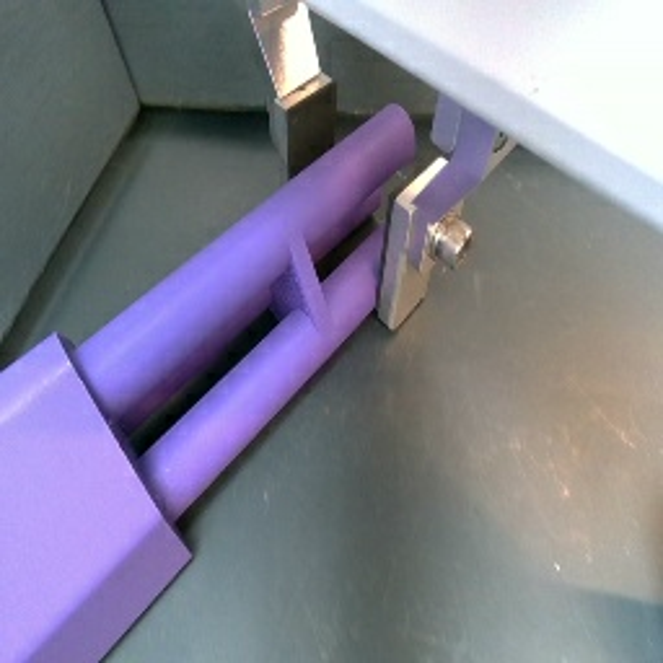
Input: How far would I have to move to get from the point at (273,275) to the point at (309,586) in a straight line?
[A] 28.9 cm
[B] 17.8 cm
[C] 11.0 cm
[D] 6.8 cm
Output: D
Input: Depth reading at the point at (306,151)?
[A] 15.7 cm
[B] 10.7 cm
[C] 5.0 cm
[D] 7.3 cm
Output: A
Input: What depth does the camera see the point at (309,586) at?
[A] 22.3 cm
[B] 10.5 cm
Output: B
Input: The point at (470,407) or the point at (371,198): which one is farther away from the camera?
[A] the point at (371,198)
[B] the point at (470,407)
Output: A
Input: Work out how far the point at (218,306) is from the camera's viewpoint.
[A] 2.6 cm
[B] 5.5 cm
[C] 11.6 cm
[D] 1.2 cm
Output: C
